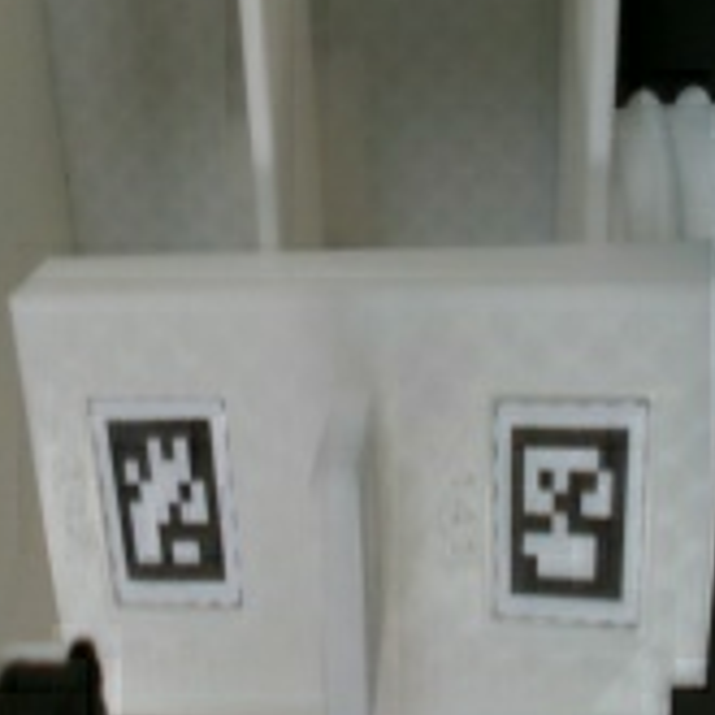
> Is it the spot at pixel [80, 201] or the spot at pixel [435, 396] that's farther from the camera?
I'd go with the spot at pixel [80, 201].
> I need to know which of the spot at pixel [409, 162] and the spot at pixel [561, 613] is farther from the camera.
Farther: the spot at pixel [409, 162]
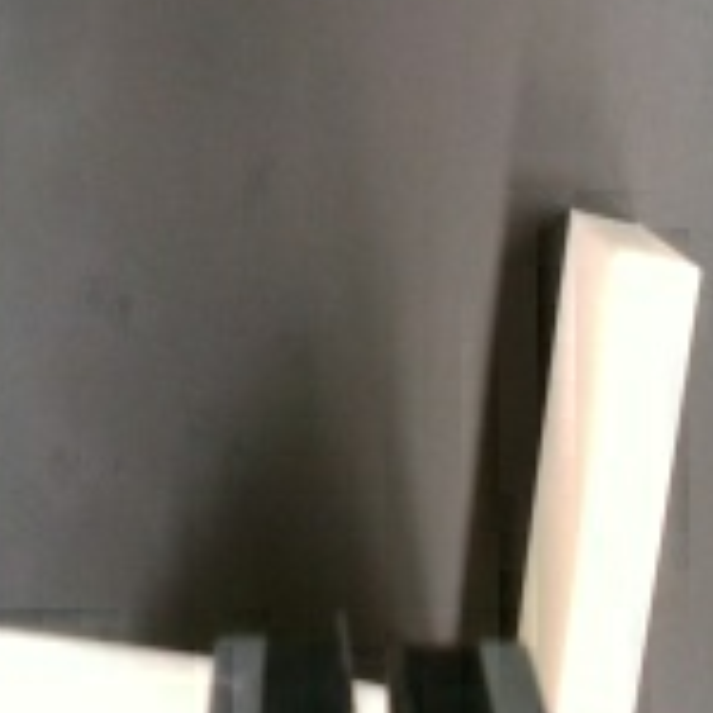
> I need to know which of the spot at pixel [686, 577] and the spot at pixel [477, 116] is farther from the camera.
Farther: the spot at pixel [686, 577]
